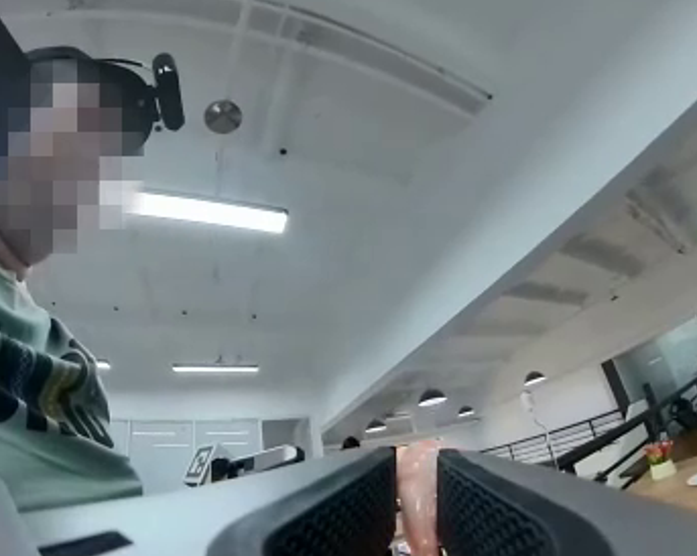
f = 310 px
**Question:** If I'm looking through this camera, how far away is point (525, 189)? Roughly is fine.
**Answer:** 1.7 meters

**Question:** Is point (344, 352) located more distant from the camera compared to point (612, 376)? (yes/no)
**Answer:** No

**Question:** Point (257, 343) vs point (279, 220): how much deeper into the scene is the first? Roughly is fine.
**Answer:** 3.6 meters

